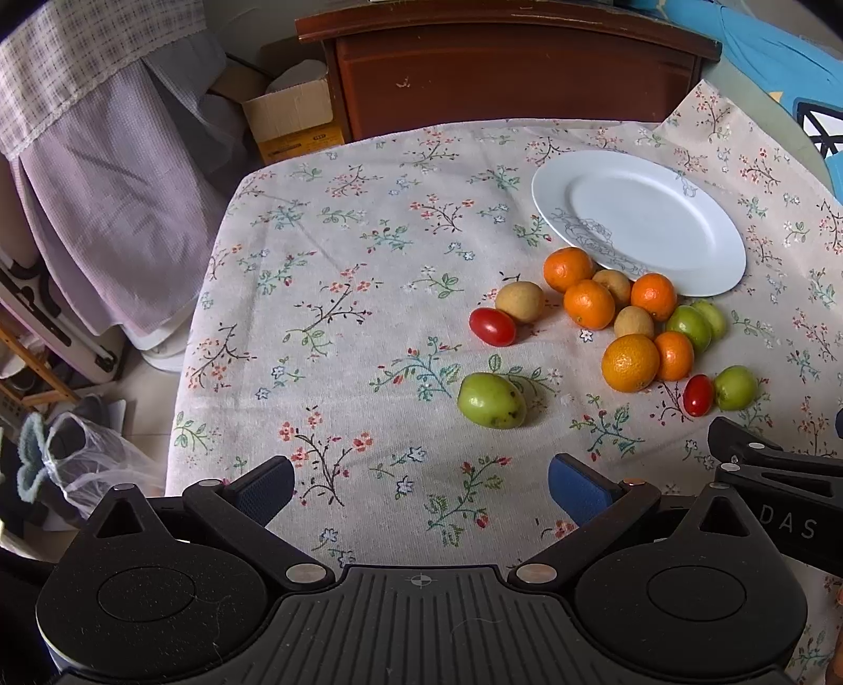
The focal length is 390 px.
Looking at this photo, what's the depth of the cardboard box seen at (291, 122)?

456mm

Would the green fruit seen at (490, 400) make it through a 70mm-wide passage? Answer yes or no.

yes

